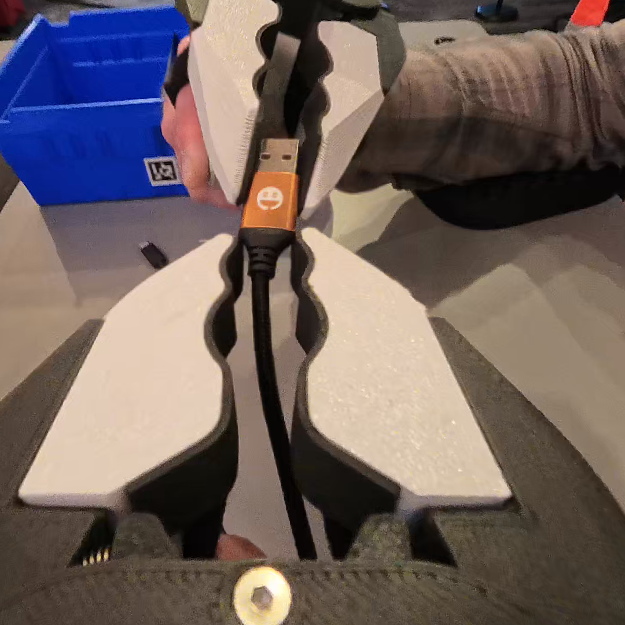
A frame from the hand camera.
Of the spot at pixel (40, 282) and the orange USB plug at (268, 199), the more distant from the viewpoint is the spot at pixel (40, 282).
From the lens, the spot at pixel (224, 452) is about 7.4cm away.
Between the spot at pixel (217, 21) and the spot at pixel (507, 121), the greater distance from the camera belongs to the spot at pixel (507, 121).
The spot at pixel (448, 426) appears at a camera distance of 7.6cm.
Given the spot at pixel (364, 346) and the spot at pixel (187, 577), the farther one from the lens is the spot at pixel (364, 346).
